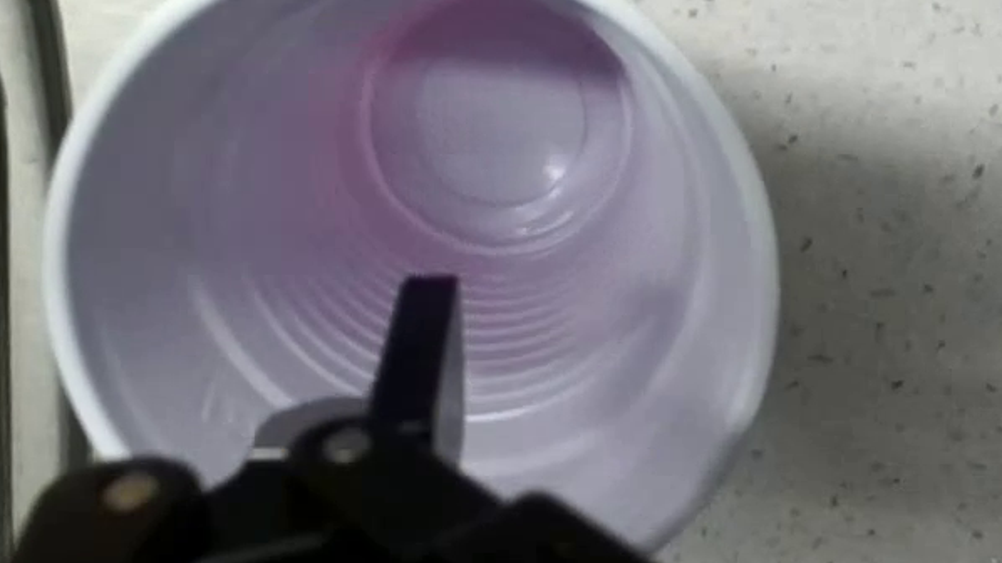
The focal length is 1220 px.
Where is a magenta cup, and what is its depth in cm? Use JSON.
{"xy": [396, 108], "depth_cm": 26.7}
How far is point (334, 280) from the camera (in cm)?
22.6
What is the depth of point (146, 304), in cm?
17.3
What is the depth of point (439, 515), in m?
0.10
